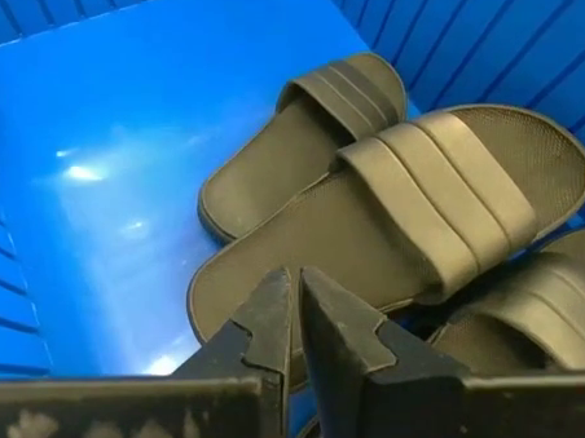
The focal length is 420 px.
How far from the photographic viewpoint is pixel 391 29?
0.411 meters

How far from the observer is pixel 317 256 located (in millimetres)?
275

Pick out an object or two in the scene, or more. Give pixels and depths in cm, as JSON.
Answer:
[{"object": "bin floor", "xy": [110, 202], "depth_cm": 34.7}]

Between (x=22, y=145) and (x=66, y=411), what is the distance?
0.396 meters

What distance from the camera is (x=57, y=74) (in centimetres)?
38.8

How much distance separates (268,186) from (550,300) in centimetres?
20.8

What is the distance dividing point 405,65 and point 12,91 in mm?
374

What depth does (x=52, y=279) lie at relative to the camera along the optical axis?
1.035ft

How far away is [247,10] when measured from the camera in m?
0.453

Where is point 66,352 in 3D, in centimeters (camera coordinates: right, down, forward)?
(-16.4, 9.7, 29.8)

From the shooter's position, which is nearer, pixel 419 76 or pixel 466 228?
pixel 466 228

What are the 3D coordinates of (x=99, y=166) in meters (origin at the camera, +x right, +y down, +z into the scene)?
(-0.169, -0.046, 0.358)

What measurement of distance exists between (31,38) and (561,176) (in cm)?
47.0

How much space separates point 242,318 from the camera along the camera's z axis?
2.99 inches

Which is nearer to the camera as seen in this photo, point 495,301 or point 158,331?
point 495,301

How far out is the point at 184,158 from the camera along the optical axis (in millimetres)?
373

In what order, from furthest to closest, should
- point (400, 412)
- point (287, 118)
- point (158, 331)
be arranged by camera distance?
point (287, 118) > point (158, 331) > point (400, 412)

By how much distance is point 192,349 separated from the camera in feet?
1.022
